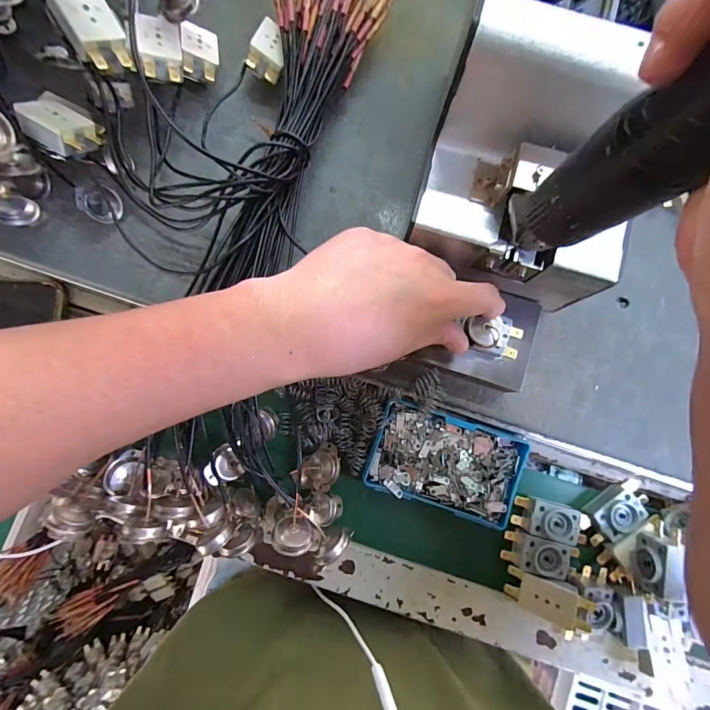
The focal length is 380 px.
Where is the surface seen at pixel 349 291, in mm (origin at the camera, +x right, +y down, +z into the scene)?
(-3, -31, 188)

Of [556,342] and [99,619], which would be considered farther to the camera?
[99,619]

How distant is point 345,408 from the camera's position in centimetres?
30.8

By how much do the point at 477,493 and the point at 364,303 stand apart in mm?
195

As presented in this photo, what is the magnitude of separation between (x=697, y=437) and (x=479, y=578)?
0.689 feet

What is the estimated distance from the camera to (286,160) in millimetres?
264

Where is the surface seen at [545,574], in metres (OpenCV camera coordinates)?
(0.145, 0.167, 0.292)

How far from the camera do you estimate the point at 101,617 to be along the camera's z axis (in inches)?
26.03

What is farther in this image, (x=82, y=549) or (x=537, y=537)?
(x=82, y=549)

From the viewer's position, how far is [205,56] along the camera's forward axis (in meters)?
0.293

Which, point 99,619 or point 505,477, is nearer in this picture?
point 505,477

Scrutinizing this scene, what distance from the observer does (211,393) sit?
0.551ft

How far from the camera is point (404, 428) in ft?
0.987

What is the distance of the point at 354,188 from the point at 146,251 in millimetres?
172

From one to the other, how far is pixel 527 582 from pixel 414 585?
0.282 feet

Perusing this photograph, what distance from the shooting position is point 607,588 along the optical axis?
295 mm

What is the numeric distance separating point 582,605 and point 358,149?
39.4 centimetres

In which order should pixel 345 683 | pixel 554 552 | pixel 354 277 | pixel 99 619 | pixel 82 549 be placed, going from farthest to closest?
pixel 82 549
pixel 99 619
pixel 554 552
pixel 345 683
pixel 354 277

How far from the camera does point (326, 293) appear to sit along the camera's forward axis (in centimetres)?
18.7

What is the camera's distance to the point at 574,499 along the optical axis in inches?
12.57

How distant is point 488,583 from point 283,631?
0.541 feet

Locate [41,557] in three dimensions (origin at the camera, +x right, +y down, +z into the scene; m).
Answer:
(-0.527, 0.341, 0.645)

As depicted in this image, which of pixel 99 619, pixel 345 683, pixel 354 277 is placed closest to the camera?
pixel 354 277
